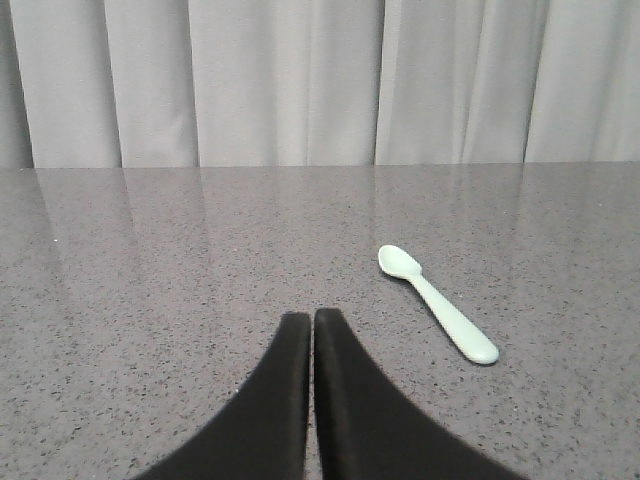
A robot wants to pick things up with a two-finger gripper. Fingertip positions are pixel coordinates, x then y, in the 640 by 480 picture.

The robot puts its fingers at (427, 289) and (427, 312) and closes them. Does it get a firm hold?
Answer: No

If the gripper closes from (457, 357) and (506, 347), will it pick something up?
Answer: No

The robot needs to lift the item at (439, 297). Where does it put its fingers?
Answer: [[406, 303], [448, 296]]

